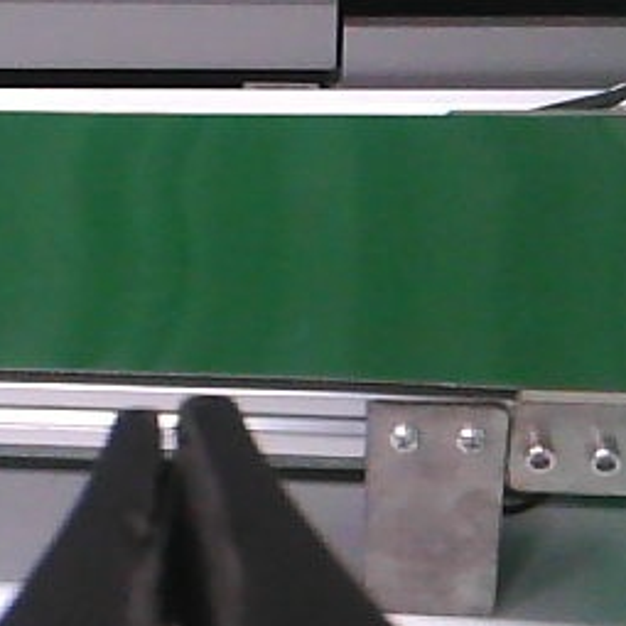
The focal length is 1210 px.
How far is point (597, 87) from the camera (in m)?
0.611
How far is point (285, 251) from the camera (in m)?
0.352
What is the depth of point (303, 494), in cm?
32.9
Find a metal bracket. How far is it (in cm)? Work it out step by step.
Pixel: (435, 452)
Edge pixels: (366, 503), (501, 510)
Apparent span = √((501 - 366)² + (510 - 503)²) = 135 px
Physical span ≈ 3.3 cm
Distance = focal length × physical span / apparent span = 1210 × 3.3 / 135 = 29.6 cm
